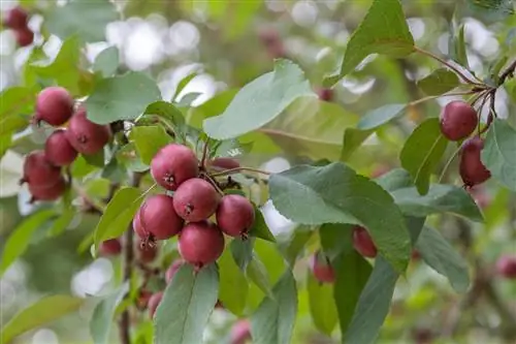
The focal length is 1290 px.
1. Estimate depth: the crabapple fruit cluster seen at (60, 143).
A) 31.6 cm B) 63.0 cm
B)
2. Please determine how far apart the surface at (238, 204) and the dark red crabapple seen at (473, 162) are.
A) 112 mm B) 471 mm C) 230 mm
A)
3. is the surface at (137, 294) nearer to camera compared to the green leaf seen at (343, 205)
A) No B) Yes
A)
